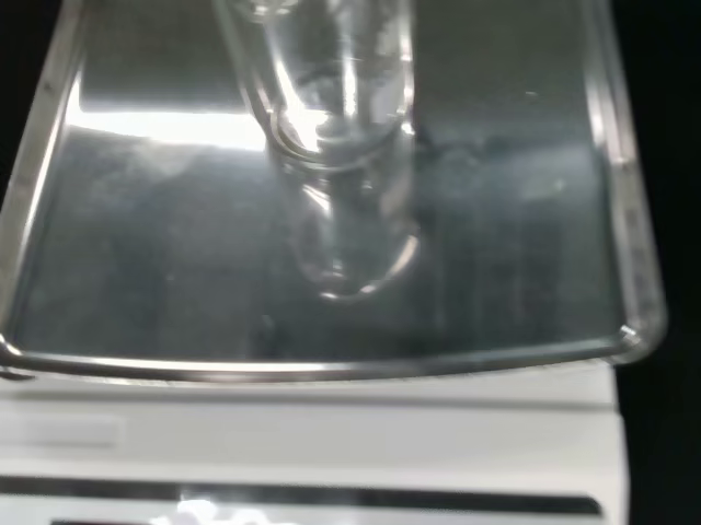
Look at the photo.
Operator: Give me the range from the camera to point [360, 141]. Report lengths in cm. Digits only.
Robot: 21.3
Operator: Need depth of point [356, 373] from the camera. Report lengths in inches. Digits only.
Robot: 7.0
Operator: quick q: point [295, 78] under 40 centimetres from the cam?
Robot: Yes
